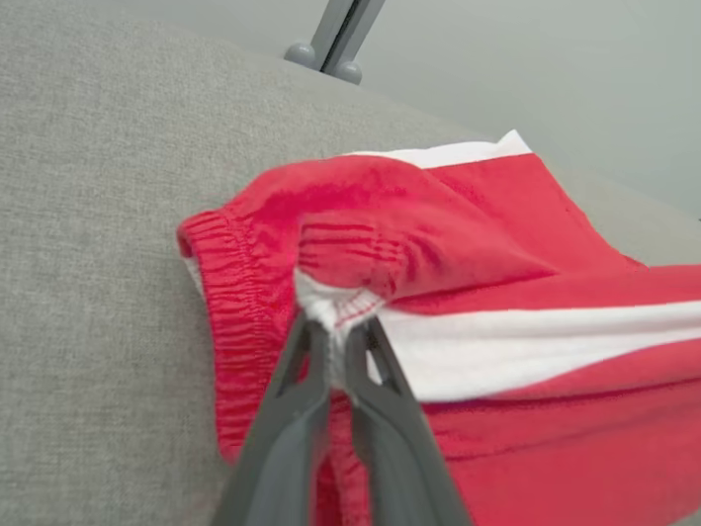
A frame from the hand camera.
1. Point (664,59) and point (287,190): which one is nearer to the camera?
Point (287,190)
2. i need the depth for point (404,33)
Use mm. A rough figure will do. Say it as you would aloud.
Six hundred seventy-three millimetres
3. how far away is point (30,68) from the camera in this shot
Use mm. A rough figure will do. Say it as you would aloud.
Two hundred eighteen millimetres
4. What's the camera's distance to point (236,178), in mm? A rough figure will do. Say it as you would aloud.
Two hundred twenty-eight millimetres
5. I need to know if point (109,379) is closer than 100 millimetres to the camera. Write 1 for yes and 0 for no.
0
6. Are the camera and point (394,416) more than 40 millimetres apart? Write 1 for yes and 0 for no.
1
